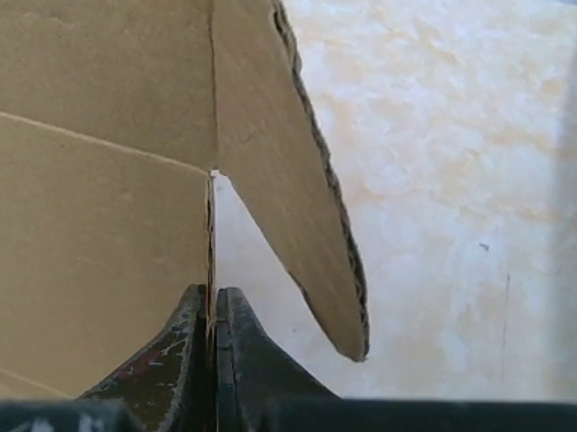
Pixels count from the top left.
**Say the depth of the point at (375, 306).
a. 14.5 in
b. 22.0 in**
a

**Find the depth of the point at (442, 54).
a. 9.4 in
b. 17.7 in**
b

**What's the z-distance of the point at (282, 384) from the camera?
a. 3.4 in
b. 1.9 in**
a

**distance the point at (308, 386) and the point at (442, 54)
a. 16.0 in
b. 8.0 in**
a

**Give the depth of the point at (308, 386) relative to the camera.
a. 3.4 in
b. 2.0 in**
a

**For the point at (166, 173) and the point at (149, 405), whose distance to the camera is larger?
a. the point at (166, 173)
b. the point at (149, 405)**
a

**Camera distance of the point at (190, 235)?
a. 10.3 in
b. 6.2 in**
b

